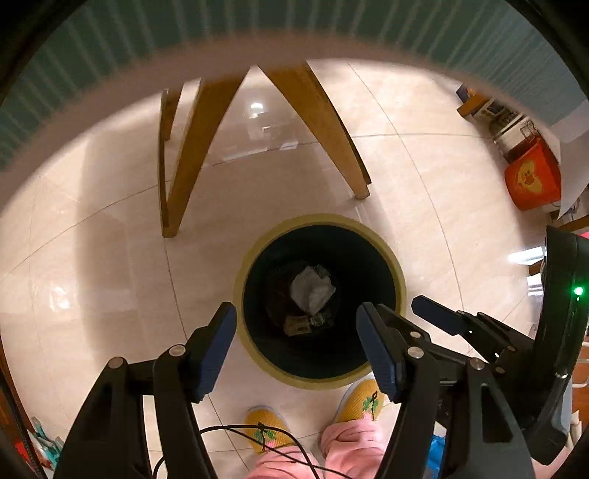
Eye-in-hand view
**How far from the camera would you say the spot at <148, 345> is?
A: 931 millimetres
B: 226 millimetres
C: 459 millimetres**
C

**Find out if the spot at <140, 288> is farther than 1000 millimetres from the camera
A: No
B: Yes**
A

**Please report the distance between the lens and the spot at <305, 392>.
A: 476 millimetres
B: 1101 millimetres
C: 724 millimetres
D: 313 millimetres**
A

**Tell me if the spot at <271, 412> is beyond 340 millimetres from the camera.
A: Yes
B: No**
A

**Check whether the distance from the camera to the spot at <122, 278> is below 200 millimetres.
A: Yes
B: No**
B

